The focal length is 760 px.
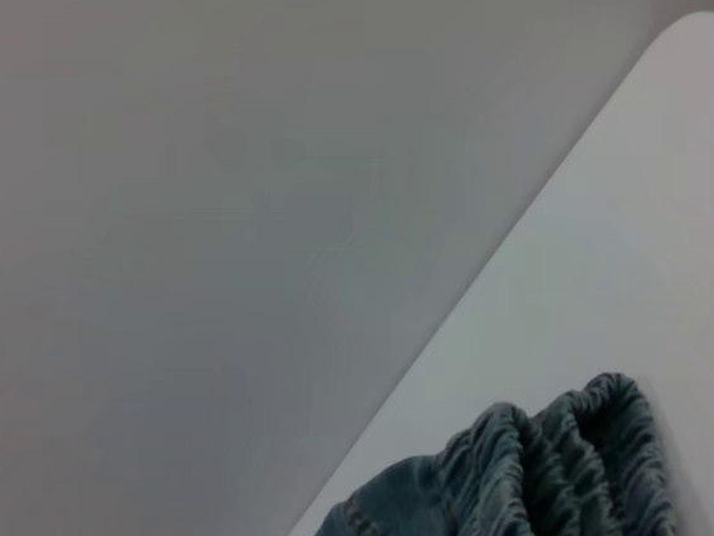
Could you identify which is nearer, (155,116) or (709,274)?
(709,274)

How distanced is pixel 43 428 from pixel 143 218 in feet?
0.473

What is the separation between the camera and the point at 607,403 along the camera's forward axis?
31.1cm

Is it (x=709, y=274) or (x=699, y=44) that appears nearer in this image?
(x=709, y=274)

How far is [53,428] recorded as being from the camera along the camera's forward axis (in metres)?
0.461

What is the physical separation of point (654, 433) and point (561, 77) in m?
0.237

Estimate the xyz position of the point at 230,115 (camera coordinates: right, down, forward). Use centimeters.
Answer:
(-6.8, -8.3, 41.3)

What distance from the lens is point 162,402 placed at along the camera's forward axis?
46.9 cm

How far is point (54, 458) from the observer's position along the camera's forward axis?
1.538 ft

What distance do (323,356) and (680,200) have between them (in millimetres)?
233

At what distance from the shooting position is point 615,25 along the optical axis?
1.460 ft

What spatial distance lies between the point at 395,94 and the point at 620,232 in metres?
0.146

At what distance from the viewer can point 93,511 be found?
48.9 centimetres

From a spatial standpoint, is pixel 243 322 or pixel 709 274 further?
pixel 243 322

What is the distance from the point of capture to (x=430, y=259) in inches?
18.68

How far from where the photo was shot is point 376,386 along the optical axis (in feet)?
1.639

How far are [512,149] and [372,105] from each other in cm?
9.3

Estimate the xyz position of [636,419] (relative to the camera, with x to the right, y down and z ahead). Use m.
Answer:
(0.109, 0.059, 0.298)

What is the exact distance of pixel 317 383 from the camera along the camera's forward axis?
0.489 meters

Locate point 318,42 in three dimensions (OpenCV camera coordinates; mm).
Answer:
(-21, -121, 410)

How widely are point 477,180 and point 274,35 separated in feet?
0.486
